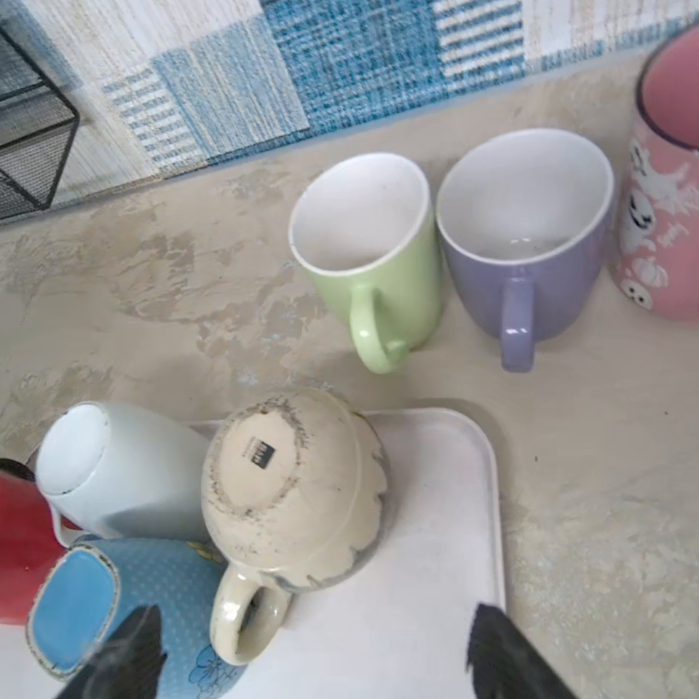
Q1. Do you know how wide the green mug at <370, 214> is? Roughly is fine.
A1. 7 cm

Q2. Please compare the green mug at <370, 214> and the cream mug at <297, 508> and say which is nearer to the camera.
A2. the cream mug

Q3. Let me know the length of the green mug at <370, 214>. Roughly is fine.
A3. 12 cm

